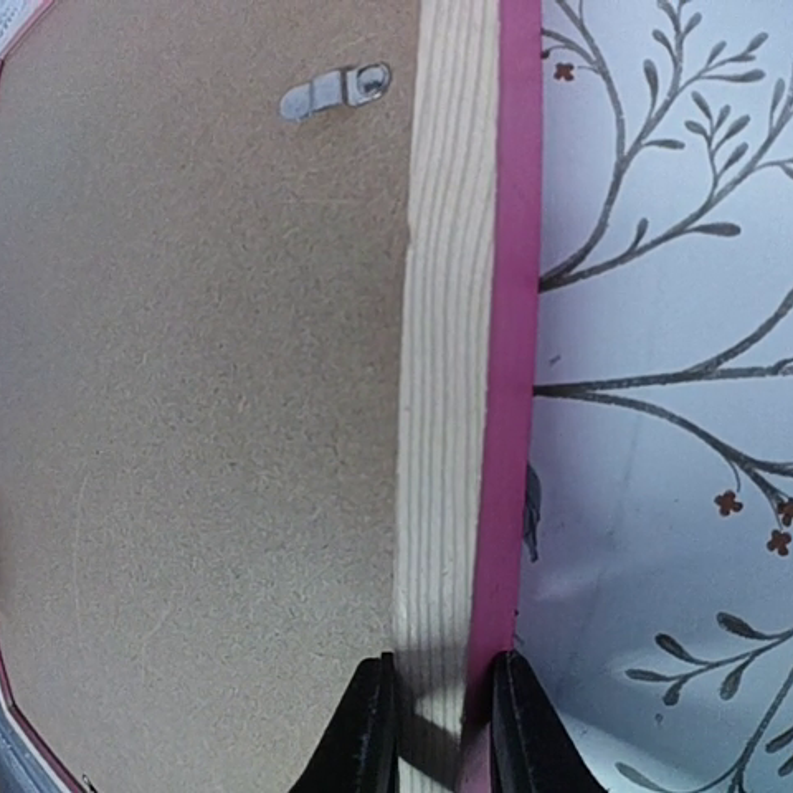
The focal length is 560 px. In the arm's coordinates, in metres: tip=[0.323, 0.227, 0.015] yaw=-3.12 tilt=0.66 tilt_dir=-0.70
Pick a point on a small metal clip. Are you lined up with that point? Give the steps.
Small metal clip: at (344, 86)
Spot straight below the gripper: (444, 682)
Gap right in the picture ≈ -0.022 m
Gap up in the picture ≈ 0.117 m
Picture right, in the arm's axes = (cos(yaw), sin(yaw)) = (cos(-3.12), sin(-3.12)) = (-1.000, -0.022)
Picture up, in the arm's axes = (-sin(yaw), cos(yaw)) = (0.022, -1.000)
Move = gap right · picture right + gap up · picture up = -0.022 · (-1.000, -0.022) + 0.117 · (0.022, -1.000) = (0.025, -0.117) m
Goal = tip + move = (0.323, 0.227) + (0.025, -0.117) = (0.348, 0.110) m
Length of the move = √(0.025² + (-0.117)²) = 0.120 m
Lined up (within 0.02 m)? 0.120 ≥ 0.02, so no
